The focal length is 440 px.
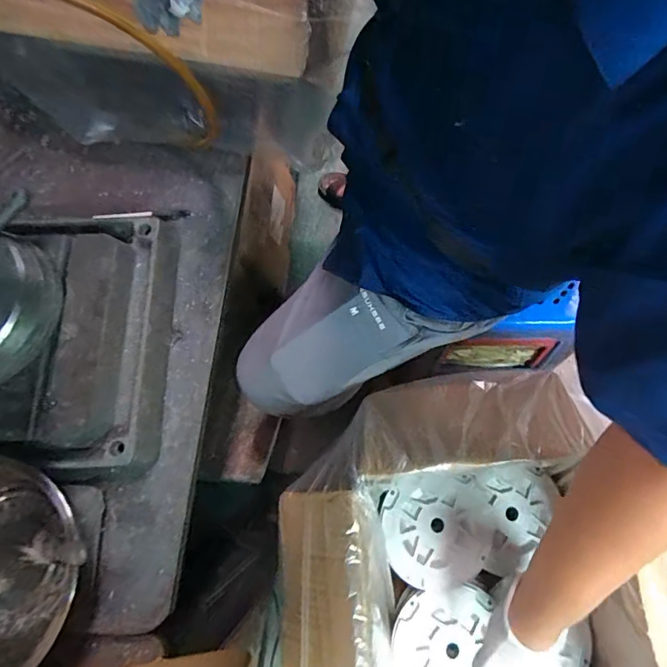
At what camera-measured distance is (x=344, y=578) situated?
0.430m

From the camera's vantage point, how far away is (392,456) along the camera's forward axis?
0.454 m

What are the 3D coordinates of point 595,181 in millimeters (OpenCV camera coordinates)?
(113, -65, 169)

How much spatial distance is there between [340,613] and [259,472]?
17.08 inches

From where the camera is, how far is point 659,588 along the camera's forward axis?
383mm

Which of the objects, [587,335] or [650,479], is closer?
[587,335]

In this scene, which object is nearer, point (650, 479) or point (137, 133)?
point (650, 479)

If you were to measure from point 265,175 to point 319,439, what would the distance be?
650 mm

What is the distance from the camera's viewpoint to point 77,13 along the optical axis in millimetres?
588

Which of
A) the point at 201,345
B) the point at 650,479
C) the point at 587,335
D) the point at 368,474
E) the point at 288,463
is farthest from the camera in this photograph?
the point at 288,463

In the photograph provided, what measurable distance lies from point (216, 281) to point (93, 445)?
0.767 ft

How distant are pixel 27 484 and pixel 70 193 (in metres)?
0.374

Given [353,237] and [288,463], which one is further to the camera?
[288,463]

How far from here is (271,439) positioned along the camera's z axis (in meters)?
0.873

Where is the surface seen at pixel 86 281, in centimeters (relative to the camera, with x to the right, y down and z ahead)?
(-27.6, -6.4, 57.2)

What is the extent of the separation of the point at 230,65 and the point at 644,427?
56.8 cm

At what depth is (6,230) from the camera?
54.0cm

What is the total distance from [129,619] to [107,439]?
0.198m

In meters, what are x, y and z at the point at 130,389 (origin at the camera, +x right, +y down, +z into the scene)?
(-0.230, 0.062, 0.585)

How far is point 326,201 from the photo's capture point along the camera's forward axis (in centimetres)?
138.8

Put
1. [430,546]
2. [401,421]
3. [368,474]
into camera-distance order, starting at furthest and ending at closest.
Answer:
[430,546], [401,421], [368,474]

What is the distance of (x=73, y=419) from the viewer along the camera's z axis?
54.5 cm

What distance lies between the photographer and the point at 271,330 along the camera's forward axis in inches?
23.23
